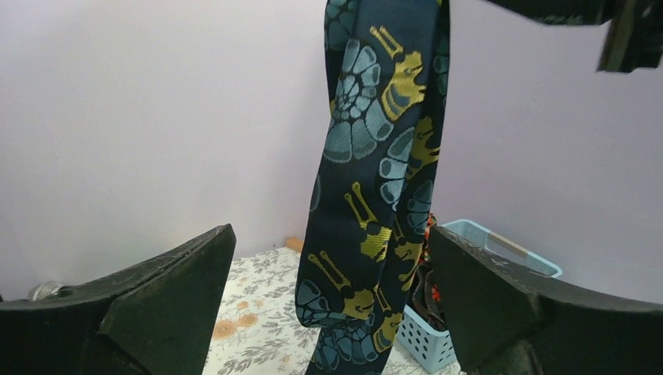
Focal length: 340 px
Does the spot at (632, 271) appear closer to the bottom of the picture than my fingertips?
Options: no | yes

yes

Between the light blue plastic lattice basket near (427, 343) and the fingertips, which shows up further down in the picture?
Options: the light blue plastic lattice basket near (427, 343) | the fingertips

the light blue plastic lattice basket near (427, 343)

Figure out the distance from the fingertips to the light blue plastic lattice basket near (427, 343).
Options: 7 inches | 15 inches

15 inches

